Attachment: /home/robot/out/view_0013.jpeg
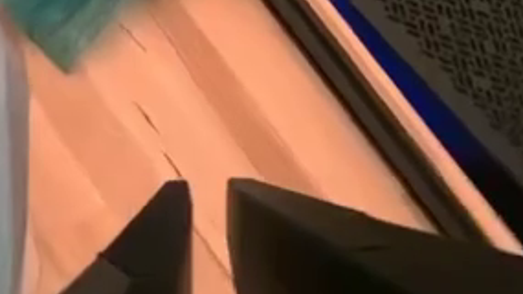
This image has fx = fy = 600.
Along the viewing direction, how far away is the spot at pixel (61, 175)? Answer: approximately 410 millimetres
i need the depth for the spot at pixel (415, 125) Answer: approximately 468 millimetres
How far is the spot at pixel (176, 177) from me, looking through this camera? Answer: approximately 431 millimetres
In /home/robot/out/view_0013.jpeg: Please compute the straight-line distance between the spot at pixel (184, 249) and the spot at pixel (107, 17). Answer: approximately 369 millimetres
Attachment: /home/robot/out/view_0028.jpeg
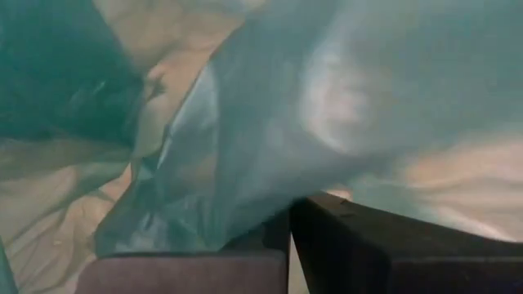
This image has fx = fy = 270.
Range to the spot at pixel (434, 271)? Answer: approximately 33 millimetres
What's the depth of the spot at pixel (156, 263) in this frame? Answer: approximately 36 millimetres
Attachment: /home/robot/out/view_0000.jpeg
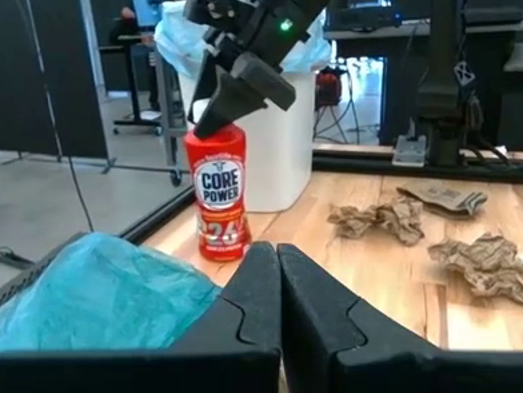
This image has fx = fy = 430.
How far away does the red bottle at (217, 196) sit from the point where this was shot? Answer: approximately 465 millimetres
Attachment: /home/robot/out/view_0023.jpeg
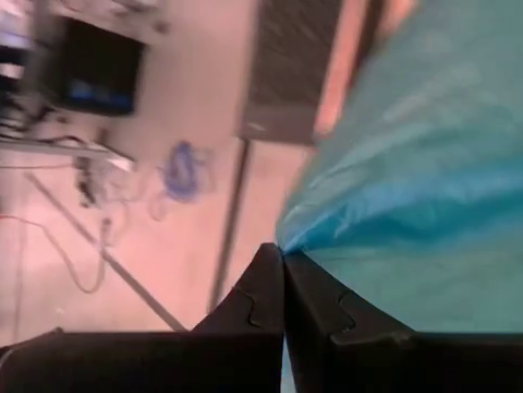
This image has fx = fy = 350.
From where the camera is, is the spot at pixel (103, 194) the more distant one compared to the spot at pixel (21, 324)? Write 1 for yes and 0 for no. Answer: 0
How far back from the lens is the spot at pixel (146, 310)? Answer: approximately 2135 millimetres
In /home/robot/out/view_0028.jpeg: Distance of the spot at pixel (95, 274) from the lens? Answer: approximately 36 millimetres
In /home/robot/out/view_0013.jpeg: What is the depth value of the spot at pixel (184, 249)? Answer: approximately 87 millimetres
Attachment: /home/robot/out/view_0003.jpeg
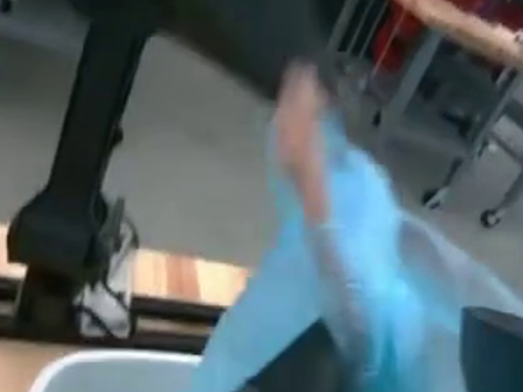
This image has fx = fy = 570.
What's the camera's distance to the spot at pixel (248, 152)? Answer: approximately 3094 millimetres
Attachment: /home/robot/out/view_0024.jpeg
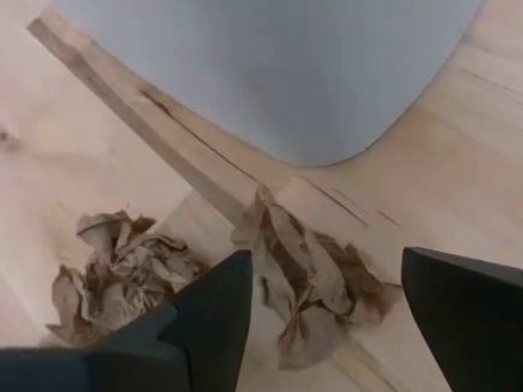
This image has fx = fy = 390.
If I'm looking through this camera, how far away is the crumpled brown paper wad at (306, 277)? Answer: approximately 141 millimetres
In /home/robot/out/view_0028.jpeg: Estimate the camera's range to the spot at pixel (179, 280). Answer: approximately 36 millimetres
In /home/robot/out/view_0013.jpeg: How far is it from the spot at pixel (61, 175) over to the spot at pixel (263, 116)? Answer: approximately 154 millimetres
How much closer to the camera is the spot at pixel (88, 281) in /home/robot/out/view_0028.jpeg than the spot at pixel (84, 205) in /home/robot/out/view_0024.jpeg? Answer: 154 millimetres
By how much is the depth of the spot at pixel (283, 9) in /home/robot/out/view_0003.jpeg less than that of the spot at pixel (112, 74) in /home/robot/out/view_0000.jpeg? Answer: 4186 millimetres
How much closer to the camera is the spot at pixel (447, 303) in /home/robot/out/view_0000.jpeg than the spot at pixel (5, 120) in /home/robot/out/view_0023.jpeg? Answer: 1775 millimetres
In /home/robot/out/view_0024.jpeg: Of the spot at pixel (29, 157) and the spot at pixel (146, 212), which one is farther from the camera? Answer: the spot at pixel (29, 157)
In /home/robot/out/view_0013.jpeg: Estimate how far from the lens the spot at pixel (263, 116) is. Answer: approximately 450 millimetres
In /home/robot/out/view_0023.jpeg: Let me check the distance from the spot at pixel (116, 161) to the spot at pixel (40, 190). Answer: approximately 1720 millimetres
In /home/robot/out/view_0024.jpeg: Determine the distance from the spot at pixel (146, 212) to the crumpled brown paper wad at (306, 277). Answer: approximately 83 millimetres
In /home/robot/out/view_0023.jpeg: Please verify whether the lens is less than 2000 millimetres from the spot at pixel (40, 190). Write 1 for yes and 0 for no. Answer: 0
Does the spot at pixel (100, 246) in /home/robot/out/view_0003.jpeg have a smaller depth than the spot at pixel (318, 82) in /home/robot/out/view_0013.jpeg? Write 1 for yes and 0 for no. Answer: 0
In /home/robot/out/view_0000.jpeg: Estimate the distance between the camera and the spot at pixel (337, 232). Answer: approximately 566 millimetres
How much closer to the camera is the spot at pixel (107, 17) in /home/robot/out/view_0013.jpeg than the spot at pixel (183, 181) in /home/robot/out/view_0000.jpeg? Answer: 2744 millimetres
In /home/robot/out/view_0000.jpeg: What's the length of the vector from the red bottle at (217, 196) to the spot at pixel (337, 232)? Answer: approximately 183 millimetres
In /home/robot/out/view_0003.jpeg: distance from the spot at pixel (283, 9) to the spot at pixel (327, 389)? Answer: approximately 85 millimetres
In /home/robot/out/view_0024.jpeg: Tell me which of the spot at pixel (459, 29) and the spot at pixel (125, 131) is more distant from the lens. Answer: the spot at pixel (125, 131)
